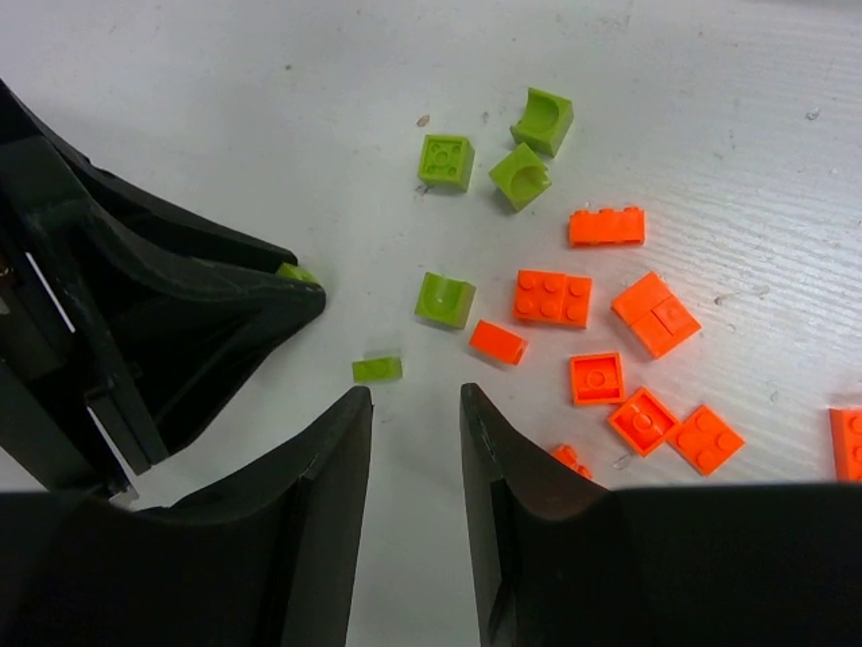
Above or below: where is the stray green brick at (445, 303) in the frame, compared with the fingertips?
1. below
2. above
2. above
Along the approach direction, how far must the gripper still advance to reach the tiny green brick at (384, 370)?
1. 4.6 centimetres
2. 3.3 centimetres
2. 3.3 centimetres
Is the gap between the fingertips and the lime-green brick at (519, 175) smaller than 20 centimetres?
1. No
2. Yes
2. Yes
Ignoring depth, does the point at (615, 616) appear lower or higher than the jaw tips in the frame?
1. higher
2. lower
2. lower
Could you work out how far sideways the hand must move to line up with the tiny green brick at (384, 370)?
left by 1.3 centimetres
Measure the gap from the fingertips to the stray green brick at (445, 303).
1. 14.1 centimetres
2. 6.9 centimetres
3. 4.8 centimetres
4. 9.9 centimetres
3. 4.8 centimetres
